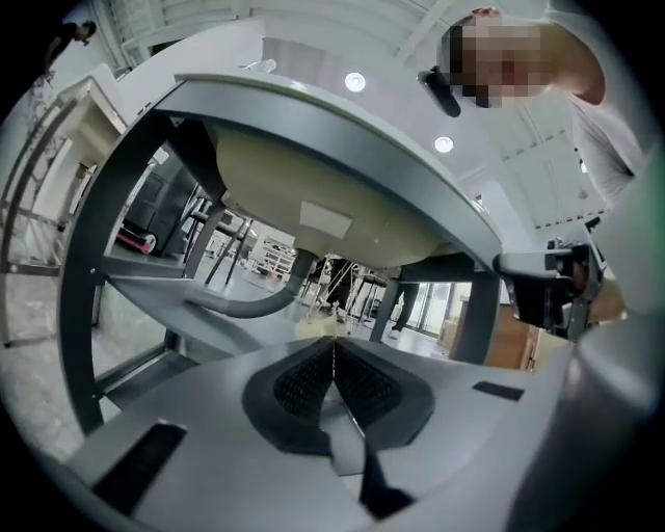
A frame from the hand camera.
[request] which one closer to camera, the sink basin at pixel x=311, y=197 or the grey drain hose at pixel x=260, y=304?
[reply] I'd say the sink basin.
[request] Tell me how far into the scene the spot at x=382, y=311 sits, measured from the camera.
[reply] Its depth is about 53.8 cm.
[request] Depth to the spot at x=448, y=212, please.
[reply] The depth is 19.6 cm.
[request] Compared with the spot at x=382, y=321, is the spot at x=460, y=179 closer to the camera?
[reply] No
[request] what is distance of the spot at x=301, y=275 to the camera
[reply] Roughly 30.0 cm.
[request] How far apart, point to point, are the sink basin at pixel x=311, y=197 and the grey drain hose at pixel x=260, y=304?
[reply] My estimate is 20.9 cm.
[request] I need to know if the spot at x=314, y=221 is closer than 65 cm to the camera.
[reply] Yes
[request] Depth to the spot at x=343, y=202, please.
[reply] The depth is 21.4 cm.
